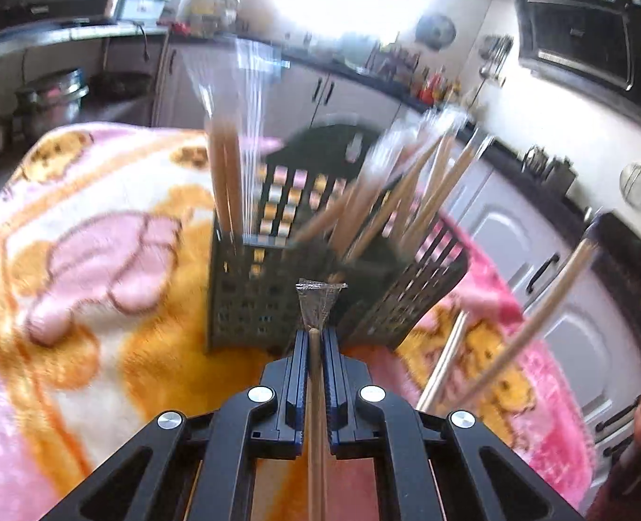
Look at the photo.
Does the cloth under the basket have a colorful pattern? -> Yes, it does
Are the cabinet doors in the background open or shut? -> The cabinet doors in the background are shut.
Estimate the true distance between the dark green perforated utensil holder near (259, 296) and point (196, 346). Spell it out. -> Three inches.
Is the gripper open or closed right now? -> Closed around a thin stick
